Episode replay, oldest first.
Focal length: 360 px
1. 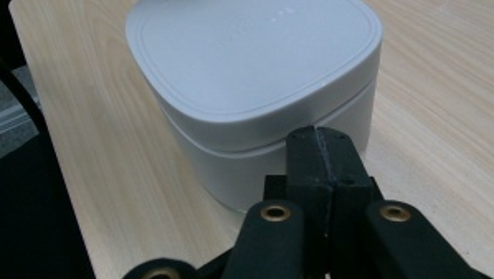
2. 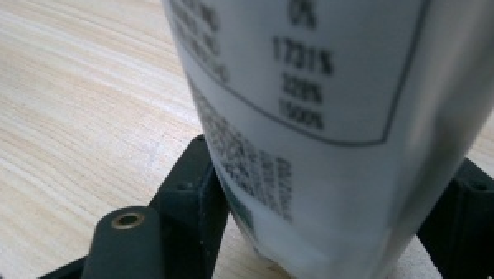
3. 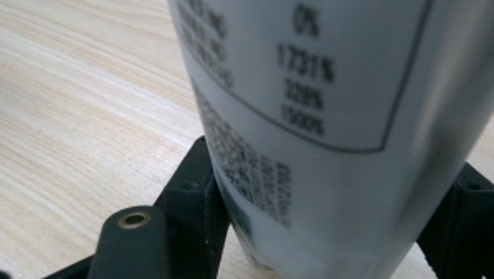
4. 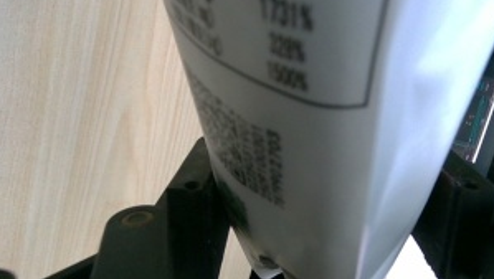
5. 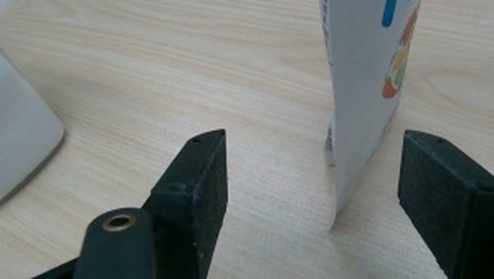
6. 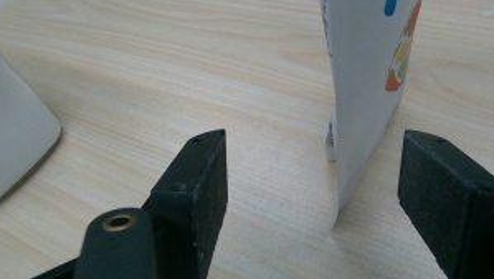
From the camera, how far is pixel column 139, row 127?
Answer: around 214 millimetres
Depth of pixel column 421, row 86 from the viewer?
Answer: around 194 millimetres
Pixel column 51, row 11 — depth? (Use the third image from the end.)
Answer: around 165 millimetres
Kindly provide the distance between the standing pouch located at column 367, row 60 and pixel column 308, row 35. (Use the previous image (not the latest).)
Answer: around 160 millimetres
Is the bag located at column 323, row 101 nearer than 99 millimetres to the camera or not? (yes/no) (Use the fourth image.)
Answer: yes
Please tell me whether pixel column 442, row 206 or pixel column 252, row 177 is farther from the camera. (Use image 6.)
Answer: pixel column 252, row 177
